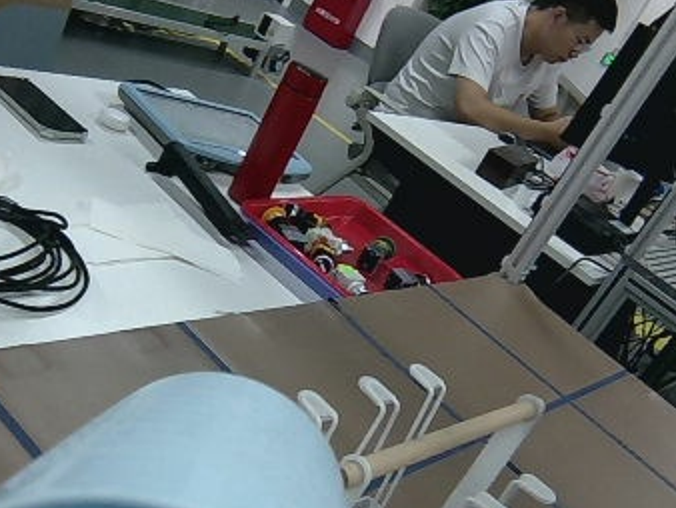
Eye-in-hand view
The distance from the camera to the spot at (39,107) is 1.33 m.
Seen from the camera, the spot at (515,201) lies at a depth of 2.13 m.
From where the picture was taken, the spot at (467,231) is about 2.21 m away.
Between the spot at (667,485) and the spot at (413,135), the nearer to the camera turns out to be the spot at (667,485).
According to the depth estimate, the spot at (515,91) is 2.86 m from the camera.
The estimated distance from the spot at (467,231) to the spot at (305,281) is 1.03 m.
